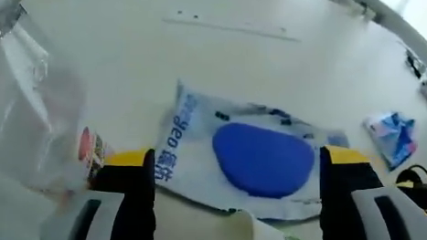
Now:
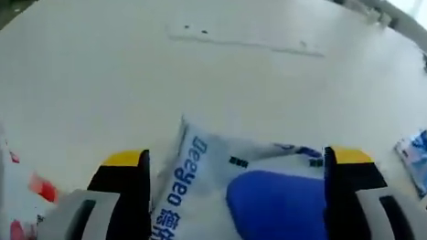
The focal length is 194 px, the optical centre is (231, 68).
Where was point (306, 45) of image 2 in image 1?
[286, 30]
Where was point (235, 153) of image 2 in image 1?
[219, 109]
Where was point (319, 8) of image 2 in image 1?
[306, 1]
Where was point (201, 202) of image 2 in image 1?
[193, 145]
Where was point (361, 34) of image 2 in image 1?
[343, 25]
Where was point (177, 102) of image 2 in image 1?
[174, 72]
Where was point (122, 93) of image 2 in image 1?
[126, 64]
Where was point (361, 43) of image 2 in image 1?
[341, 33]
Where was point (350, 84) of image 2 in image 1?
[325, 66]
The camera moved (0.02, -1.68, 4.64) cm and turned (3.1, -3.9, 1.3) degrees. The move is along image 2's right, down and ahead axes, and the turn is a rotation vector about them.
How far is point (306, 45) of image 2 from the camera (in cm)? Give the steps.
In image 1: (286, 30)
Lens distortion: too large to triangulate
Depth ≈ 38.1 cm
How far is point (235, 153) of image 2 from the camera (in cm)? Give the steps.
In image 1: (219, 109)
Lens distortion: too large to triangulate
Depth ≈ 15.2 cm
